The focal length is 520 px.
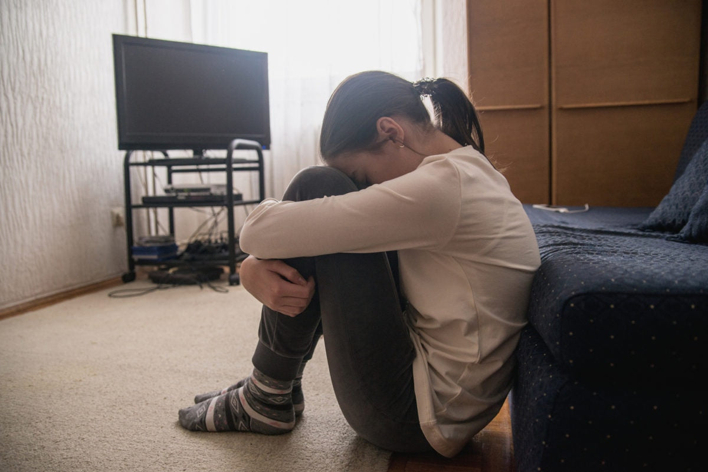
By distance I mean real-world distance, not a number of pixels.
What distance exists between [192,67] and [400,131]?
2.03 m

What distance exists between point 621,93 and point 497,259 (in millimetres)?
1951

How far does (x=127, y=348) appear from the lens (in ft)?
5.05

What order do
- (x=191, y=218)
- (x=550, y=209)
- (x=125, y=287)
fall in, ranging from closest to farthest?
(x=550, y=209)
(x=125, y=287)
(x=191, y=218)

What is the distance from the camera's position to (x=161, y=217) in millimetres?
3162

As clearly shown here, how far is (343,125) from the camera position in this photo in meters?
0.83

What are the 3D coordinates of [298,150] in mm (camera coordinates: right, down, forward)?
(-334, -519, 3168)

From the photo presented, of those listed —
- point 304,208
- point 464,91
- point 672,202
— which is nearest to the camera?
point 304,208

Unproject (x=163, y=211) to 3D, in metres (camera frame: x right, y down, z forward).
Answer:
(-1.16, -0.15, 3.17)

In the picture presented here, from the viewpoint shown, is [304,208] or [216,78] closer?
[304,208]

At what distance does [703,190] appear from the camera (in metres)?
1.20

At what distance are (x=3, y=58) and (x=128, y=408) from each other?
62.7 inches

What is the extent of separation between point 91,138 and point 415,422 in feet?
7.58

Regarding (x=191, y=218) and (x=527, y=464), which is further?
(x=191, y=218)

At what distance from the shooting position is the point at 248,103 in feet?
8.79

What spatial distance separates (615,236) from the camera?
1.20m

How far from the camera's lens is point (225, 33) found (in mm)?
3172

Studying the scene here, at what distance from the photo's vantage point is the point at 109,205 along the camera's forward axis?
2662 millimetres

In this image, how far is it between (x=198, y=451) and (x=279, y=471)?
0.56 ft

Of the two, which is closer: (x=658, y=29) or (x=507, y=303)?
(x=507, y=303)

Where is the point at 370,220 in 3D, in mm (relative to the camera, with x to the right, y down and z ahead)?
(22, -22, 707)

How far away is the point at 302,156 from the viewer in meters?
3.17

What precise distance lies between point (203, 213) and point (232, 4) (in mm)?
1275
